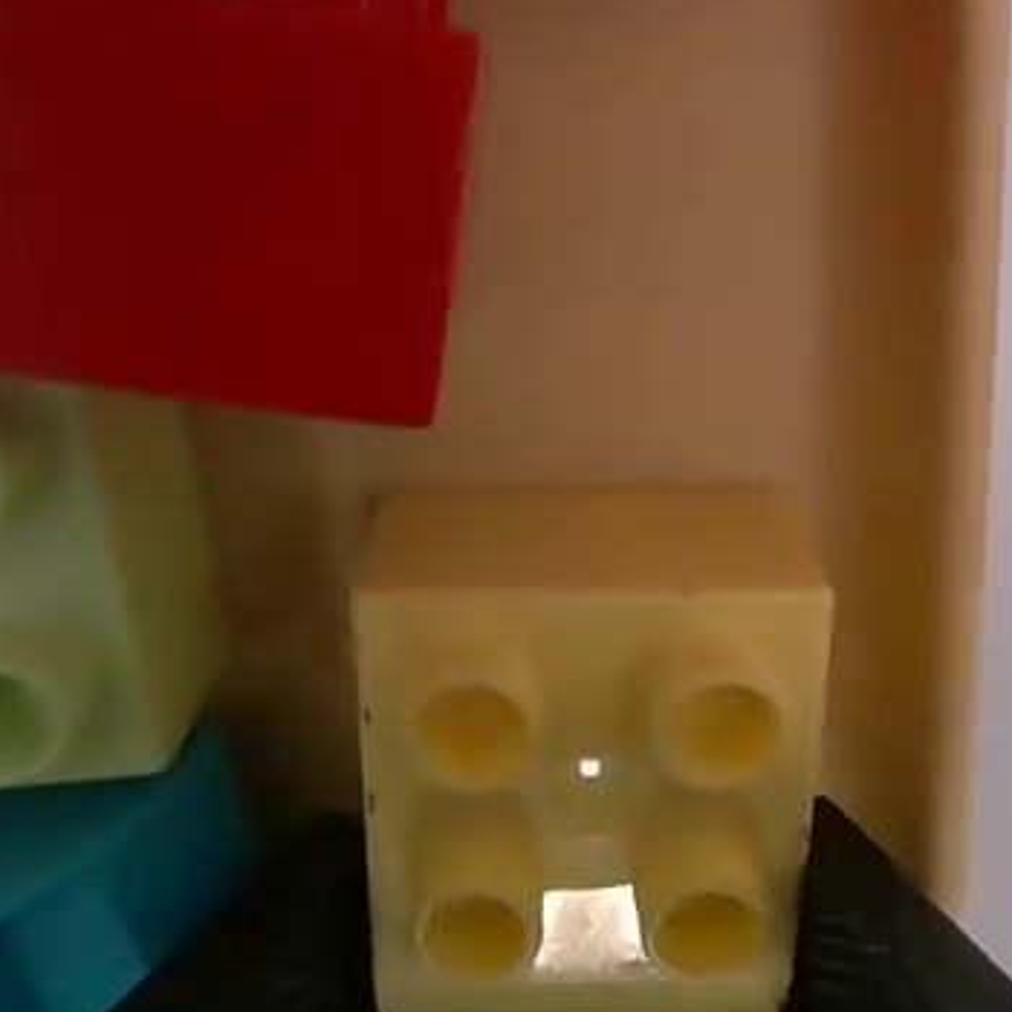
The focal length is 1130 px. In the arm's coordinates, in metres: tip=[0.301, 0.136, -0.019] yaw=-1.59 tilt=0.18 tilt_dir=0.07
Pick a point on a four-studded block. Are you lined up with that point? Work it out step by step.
Four-studded block: at (597, 808)
Spot straight below the gripper: (574, 868)
Gap right in the image ≈ 0.002 m
Gap up in the image ≈ 0.015 m
Image right, in the arm's axes = (cos(yaw), sin(yaw)) = (cos(-1.59), sin(-1.59)) = (-0.019, -1.000)
Image up, in the arm's axes = (-sin(yaw), cos(yaw)) = (1.000, -0.019)
Move = gap right × image right + gap up × image up = 0.002 × (-0.019, -1.000) + 0.015 × (1.000, -0.019) = (0.015, -0.002) m
Target = tip + move = (0.301, 0.136) + (0.015, -0.002) = (0.316, 0.134) m
Distance to move = √(0.015² + (-0.002)²) = 0.015 m
Lined up (within 0.02 m)? 0.015 < 0.02, so yes
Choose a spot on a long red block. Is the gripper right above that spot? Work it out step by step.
Long red block: at (56, 174)
Spot straight below the gripper: (574, 868)
Gap right in the image ≈ -0.024 m
Gap up in the image ≈ 0.058 m
Image right, in the arm's axes = (cos(yaw), sin(yaw)) = (cos(-1.59), sin(-1.59)) = (-0.019, -1.000)
Image up, in the arm's axes = (-sin(yaw), cos(yaw)) = (1.000, -0.019)
Move = gap right × image right + gap up × image up = -0.024 × (-0.019, -1.000) + 0.058 × (1.000, -0.019) = (0.058, 0.023) m
Target = tip + move = (0.301, 0.136) + (0.058, 0.023) = (0.359, 0.159) m
Distance to move = √(0.058² + 0.023²) = 0.062 m
Lined up (within 0.02 m)? 0.062 ≥ 0.02, so no
